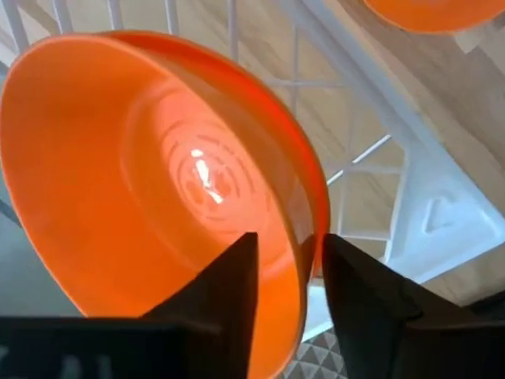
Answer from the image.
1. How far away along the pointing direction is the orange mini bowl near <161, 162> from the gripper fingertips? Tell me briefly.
Something like 2.0 inches.
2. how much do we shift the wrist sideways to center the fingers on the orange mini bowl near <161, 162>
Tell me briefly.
Best guess: 2.3 inches to the left.
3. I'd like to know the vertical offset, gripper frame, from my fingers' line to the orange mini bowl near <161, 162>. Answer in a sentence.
Go 0.6 inches up.
